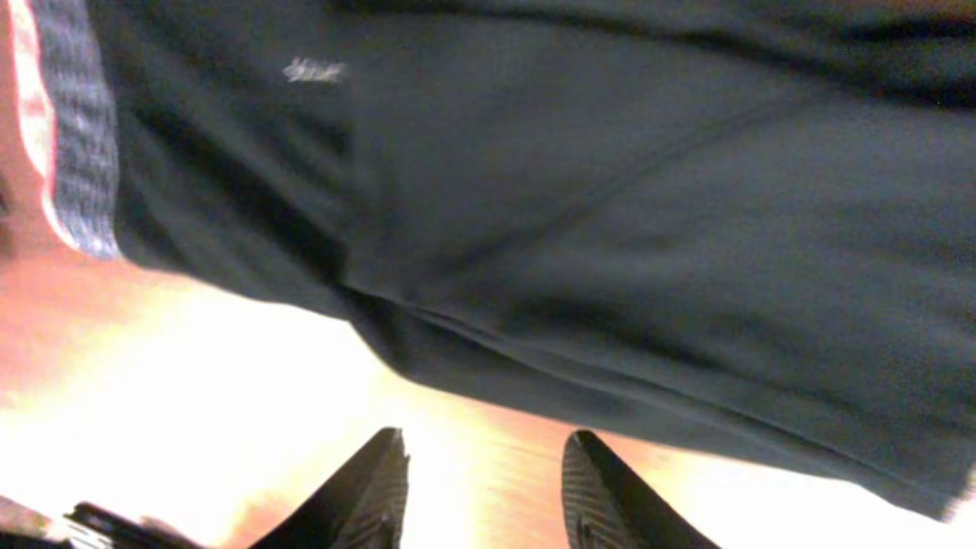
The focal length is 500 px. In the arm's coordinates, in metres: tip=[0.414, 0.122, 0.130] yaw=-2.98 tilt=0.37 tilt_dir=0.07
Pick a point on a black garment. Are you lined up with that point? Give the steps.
Black garment: pixel (618, 203)
Where the gripper would land: (603, 237)
Error right in the picture ~ 0.005 m
Error up in the picture ~ 0.015 m
Picture right, in the arm's axes = (cos(yaw), sin(yaw)) = (cos(-2.98), sin(-2.98)) = (-0.987, -0.161)
Picture up, in the arm's axes = (-sin(yaw), cos(yaw)) = (0.161, -0.987)
Move = error right * picture right + error up * picture up = 0.005 * (-0.987, -0.161) + 0.015 * (0.161, -0.987) = (-0.003, -0.016) m
Goal = tip + move = (0.414, 0.122) + (-0.003, -0.016) = (0.411, 0.106) m
Distance to move = sqrt((-0.003)**2 + (-0.016)**2) = 0.016 m
Lined up (within 0.02 m)? 0.016 < 0.02, so yes
